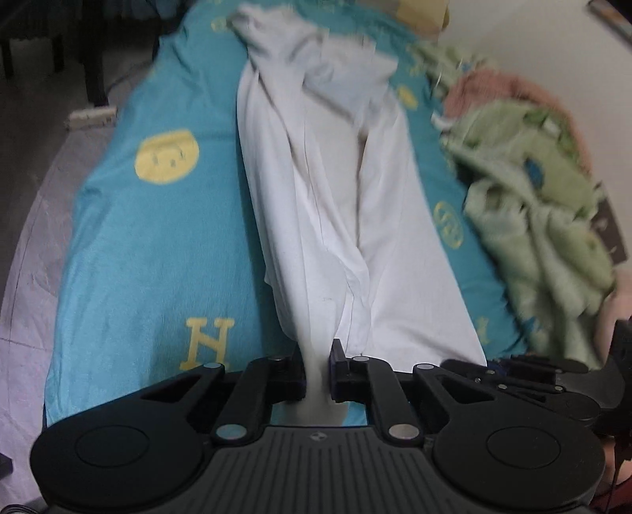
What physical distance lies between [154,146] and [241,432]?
33.8 cm

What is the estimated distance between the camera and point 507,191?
0.467 metres

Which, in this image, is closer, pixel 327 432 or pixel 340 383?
pixel 327 432

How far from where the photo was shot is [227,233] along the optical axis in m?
0.284

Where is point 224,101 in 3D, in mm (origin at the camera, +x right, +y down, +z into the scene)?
(-127, -235, 333)

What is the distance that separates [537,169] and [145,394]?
641 mm

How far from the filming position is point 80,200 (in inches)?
9.83

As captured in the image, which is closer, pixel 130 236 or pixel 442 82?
pixel 130 236

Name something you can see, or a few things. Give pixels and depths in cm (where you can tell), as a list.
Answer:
- rumpled pale green fleece blanket (533, 206): 42.9 cm
- long white cotton garment (328, 190)

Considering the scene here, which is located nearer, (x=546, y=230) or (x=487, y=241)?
(x=546, y=230)

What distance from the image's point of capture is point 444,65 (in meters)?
0.630

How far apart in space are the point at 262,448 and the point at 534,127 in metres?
0.717

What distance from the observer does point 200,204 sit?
282 mm

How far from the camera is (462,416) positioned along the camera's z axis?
0.062 metres

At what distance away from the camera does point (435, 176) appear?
48.7 centimetres

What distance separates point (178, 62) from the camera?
34.4 cm

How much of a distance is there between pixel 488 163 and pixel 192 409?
1.980 feet

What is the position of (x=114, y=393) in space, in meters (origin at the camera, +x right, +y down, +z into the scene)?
(-0.181, 0.104, 0.200)
